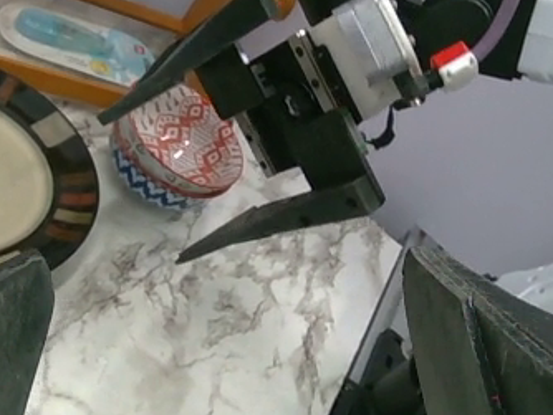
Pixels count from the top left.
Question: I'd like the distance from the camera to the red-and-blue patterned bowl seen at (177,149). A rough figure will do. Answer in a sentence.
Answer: The photo places the red-and-blue patterned bowl seen at (177,149) at a depth of 0.59 m.

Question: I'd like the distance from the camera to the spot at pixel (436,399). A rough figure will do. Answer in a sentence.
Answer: The photo places the spot at pixel (436,399) at a depth of 0.13 m.

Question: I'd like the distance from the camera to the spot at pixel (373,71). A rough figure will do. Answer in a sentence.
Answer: The photo places the spot at pixel (373,71) at a depth of 0.32 m.

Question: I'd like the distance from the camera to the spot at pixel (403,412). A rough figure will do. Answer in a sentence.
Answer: The photo places the spot at pixel (403,412) at a depth of 0.53 m.

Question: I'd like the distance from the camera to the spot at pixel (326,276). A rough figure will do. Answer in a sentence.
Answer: The photo places the spot at pixel (326,276) at a depth of 0.66 m.

